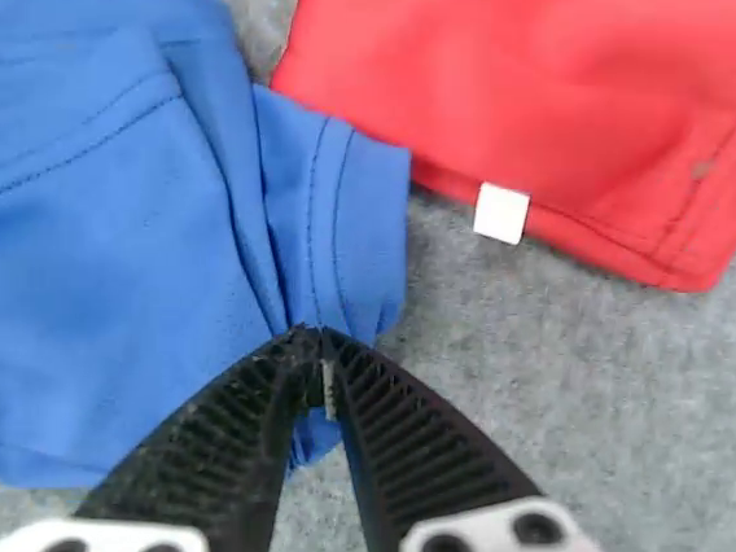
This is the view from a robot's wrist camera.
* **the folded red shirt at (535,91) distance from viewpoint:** 16.3cm
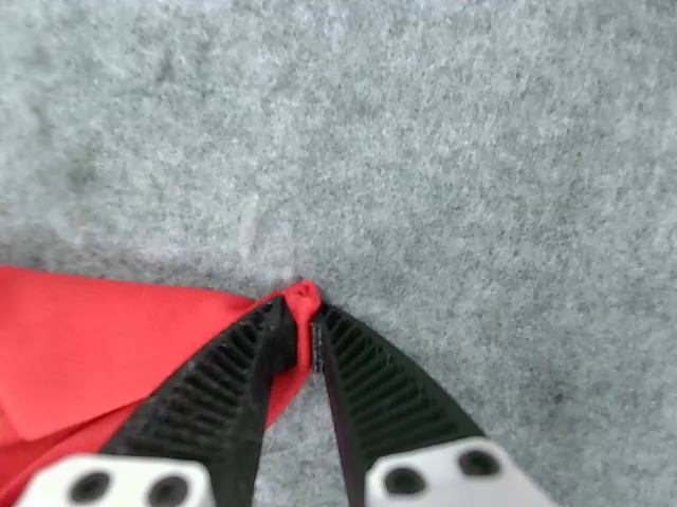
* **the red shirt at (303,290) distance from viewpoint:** 12.0cm
